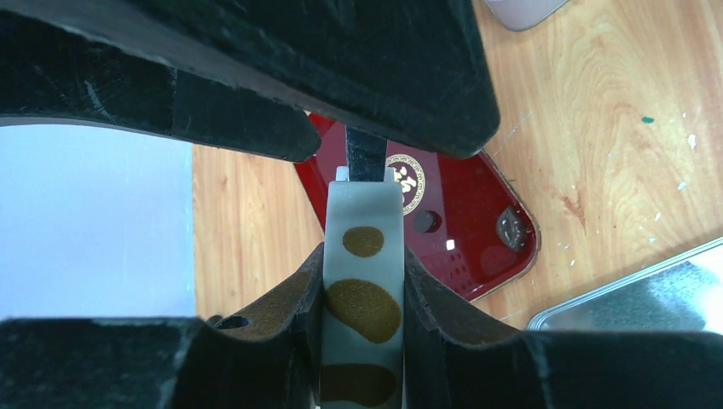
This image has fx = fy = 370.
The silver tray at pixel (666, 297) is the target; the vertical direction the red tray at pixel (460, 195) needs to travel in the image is down.
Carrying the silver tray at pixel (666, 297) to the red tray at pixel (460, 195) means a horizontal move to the left in the frame.
